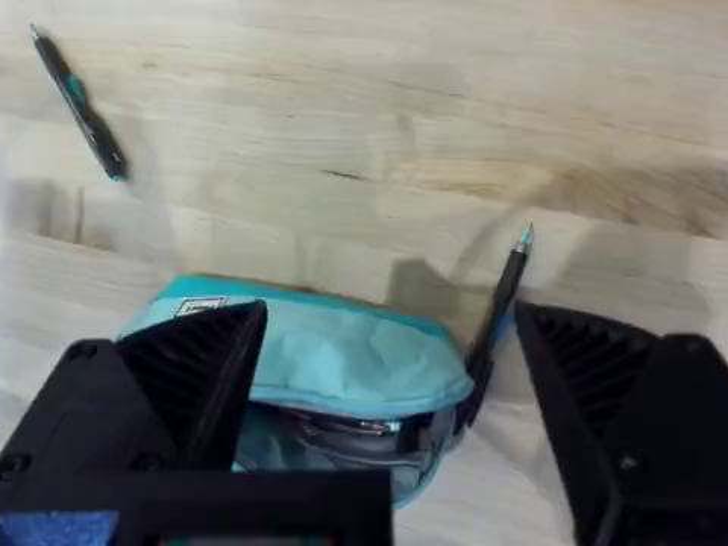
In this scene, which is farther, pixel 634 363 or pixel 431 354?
pixel 431 354

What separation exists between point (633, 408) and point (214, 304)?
28.5 cm

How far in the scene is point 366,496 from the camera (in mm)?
106

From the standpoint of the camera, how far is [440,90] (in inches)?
14.14

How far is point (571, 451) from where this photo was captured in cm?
15.1

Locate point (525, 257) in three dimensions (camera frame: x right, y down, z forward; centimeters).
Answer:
(10.2, -1.0, 34.6)

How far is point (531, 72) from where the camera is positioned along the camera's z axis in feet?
1.122

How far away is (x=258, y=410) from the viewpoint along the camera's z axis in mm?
355

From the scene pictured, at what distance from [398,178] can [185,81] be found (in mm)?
179

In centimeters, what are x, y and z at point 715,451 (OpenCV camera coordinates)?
(8.2, 4.1, 12.7)

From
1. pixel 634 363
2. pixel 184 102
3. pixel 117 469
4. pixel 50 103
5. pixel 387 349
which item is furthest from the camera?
pixel 50 103

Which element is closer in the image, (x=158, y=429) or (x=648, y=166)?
(x=158, y=429)

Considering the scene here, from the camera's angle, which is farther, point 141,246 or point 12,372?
point 12,372

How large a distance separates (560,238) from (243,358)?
0.238m

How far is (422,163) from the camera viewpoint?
0.366 metres

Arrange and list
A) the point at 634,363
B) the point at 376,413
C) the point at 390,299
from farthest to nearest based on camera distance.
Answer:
the point at 390,299 → the point at 376,413 → the point at 634,363

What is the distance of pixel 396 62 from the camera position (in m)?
0.367

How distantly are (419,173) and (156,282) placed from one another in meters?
0.219

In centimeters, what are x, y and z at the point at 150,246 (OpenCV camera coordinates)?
(-16.3, -2.1, 43.2)

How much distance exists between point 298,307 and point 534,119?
0.624 ft

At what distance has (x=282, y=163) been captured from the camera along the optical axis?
39.5 cm

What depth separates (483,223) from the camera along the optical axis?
1.171ft

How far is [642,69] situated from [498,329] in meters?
0.180
